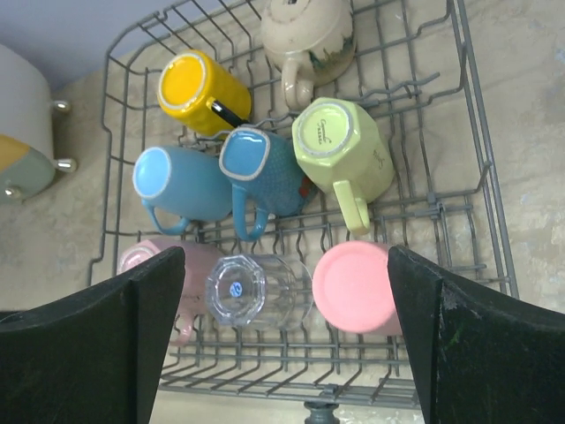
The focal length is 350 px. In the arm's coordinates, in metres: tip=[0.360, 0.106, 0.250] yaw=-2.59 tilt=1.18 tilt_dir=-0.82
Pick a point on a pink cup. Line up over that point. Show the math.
Pink cup: at (351, 291)
Going straight down, the gripper lands at: (349, 270)
Gap right in the picture ≈ 0.001 m
Gap up in the picture ≈ -0.014 m
Picture right, in the arm's axes = (cos(yaw), sin(yaw)) = (cos(-2.59), sin(-2.59)) = (-0.852, -0.524)
Picture up, in the arm's axes = (-sin(yaw), cos(yaw)) = (0.524, -0.852)
Move = gap right * picture right + gap up * picture up = 0.001 * (-0.852, -0.524) + (-0.014) * (0.524, -0.852) = (-0.008, 0.011) m
New position = tip + move = (0.360, 0.106) + (-0.008, 0.011) = (0.352, 0.117) m
Length of the move = sqrt((-0.008)^2 + 0.011^2) = 0.014 m
Lined up already (within 0.02 m)? 0.014 < 0.02, so yes
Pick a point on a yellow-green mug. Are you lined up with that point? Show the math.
Yellow-green mug: at (340, 149)
Going straight down, the gripper lands at: (349, 270)
Gap right in the picture ≈ -0.008 m
Gap up in the picture ≈ 0.096 m
Picture right, in the arm's axes = (cos(yaw), sin(yaw)) = (cos(-2.59), sin(-2.59)) = (-0.852, -0.524)
Picture up, in the arm's axes = (-sin(yaw), cos(yaw)) = (0.524, -0.852)
Move = gap right * picture right + gap up * picture up = -0.008 * (-0.852, -0.524) + 0.096 * (0.524, -0.852) = (0.057, -0.078) m
New position = tip + move = (0.360, 0.106) + (0.057, -0.078) = (0.417, 0.028) m
Length of the move = sqrt(0.057^2 + (-0.078)^2) = 0.097 m
Lined up (within 0.02 m)? 0.097 >= 0.02, so no
